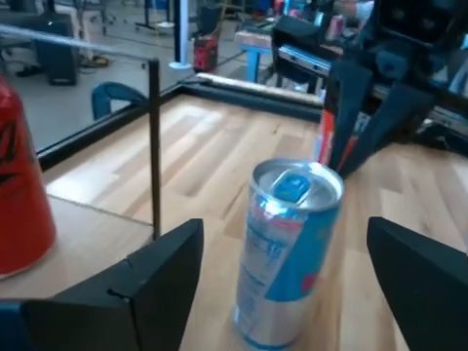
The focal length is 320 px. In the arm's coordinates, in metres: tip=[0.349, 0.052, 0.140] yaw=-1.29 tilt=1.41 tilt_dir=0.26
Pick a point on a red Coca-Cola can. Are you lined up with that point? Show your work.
Red Coca-Cola can: pixel (0, 229)
Going straight down, the gripper lands: below the image
Gap right in the image: about -0.153 m
Gap up in the image: about 0.055 m
Image right, in the arm's axes = (cos(yaw), sin(yaw)) = (cos(-1.29), sin(-1.29)) = (0.277, -0.961)
Image up, in the arm's axes = (-sin(yaw), cos(yaw)) = (0.961, 0.277)
Move = gap right * image right + gap up * image up = -0.153 * (0.277, -0.961) + 0.055 * (0.961, 0.277) = (0.010, 0.162) m
Goal = tip + move = (0.349, 0.052) + (0.010, 0.162) = (0.359, 0.214) m
Length of the move = sqrt(0.010^2 + 0.162^2) = 0.162 m
Lined up (within 0.02 m)? 0.162 >= 0.02, so no
